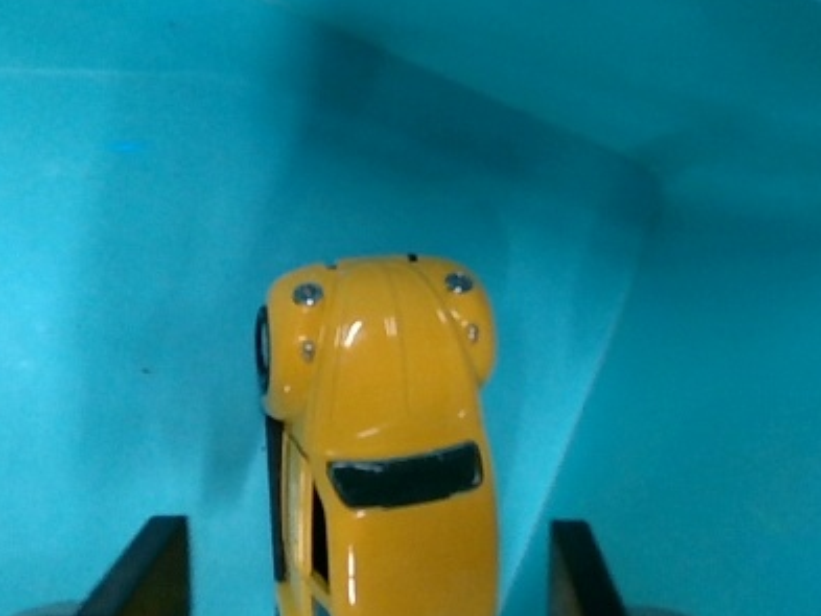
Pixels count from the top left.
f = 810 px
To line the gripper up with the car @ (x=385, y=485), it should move 0.1 in right and 0.7 in up.
